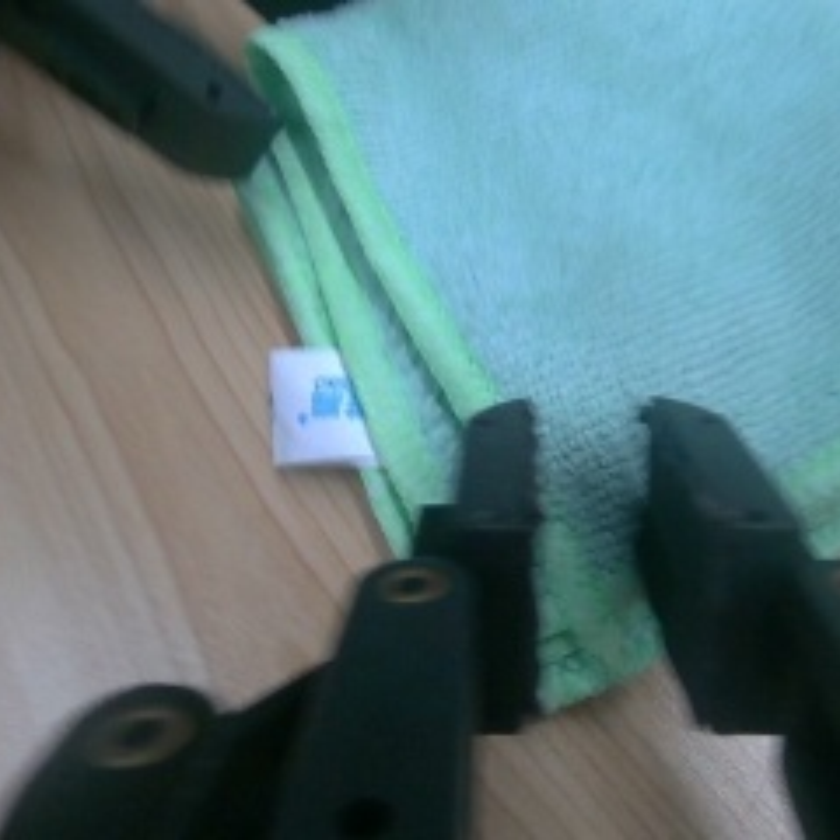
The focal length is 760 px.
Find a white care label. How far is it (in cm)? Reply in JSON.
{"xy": [320, 439], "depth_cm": 13.4}
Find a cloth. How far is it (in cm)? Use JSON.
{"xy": [603, 204], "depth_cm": 13.0}
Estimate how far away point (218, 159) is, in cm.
13.1
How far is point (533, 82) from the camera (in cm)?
14.2
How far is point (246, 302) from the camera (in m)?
0.154
